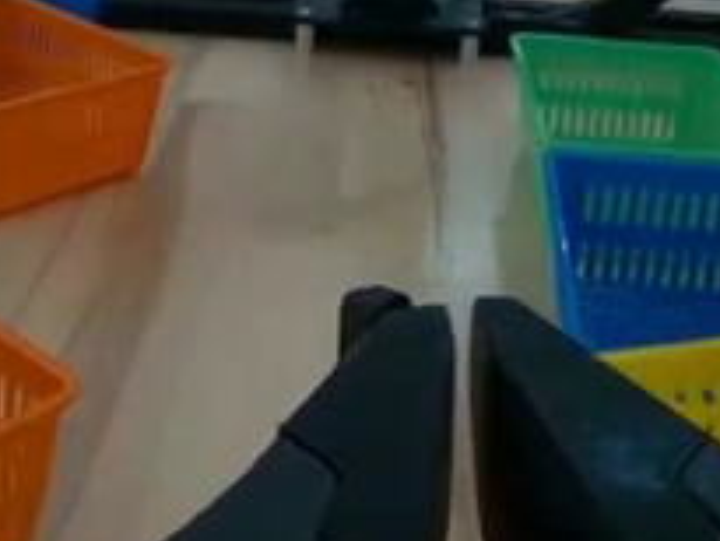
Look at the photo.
does the spot at (648,201) exceed 30 cm in distance from the camera
(yes/no) Yes
What depth would a depth sensor at the camera report for the spot at (251,349)? 43.3 cm
What distance is the spot at (184,64) from the camera at? 70.8 cm
Could you tell me how far apart the spot at (648,201) and the spot at (93,191) really are? 25.7 cm
